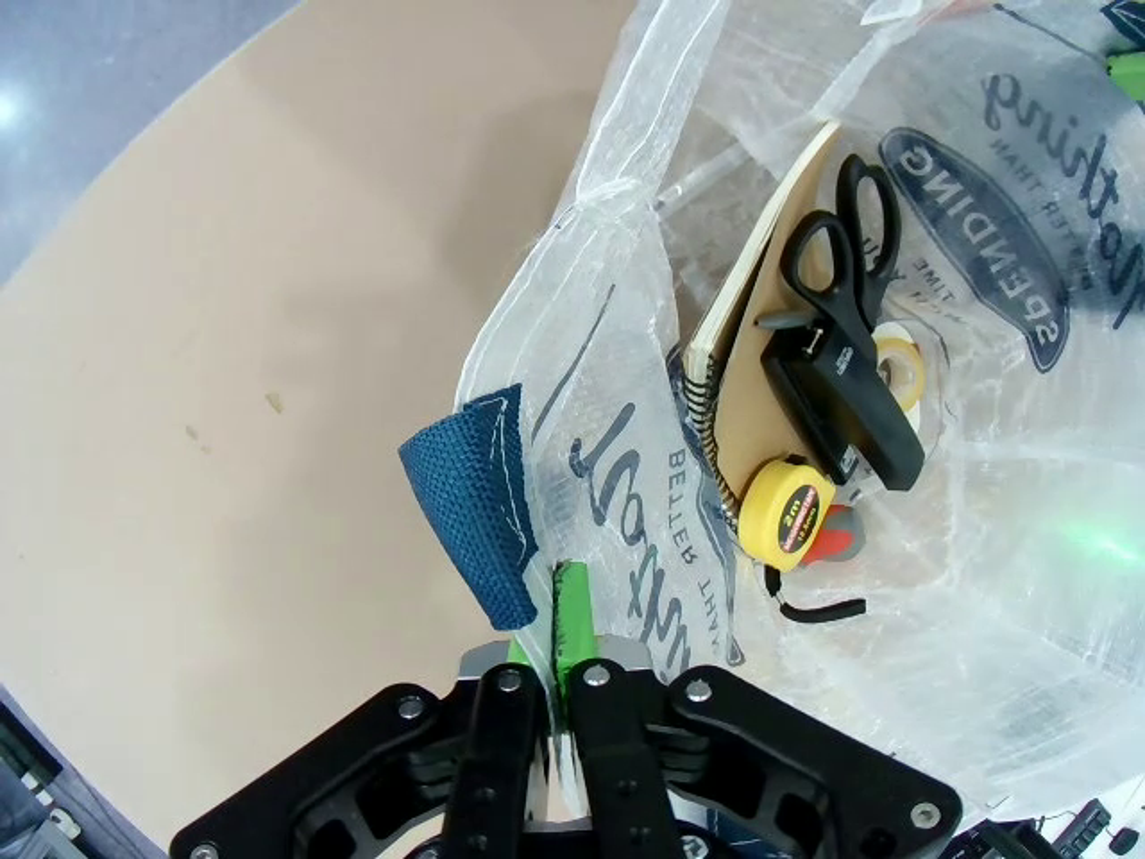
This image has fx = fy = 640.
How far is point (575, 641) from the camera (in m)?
0.12
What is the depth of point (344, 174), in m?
0.32
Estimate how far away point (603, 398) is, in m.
0.14
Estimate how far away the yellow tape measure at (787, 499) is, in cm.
21.5
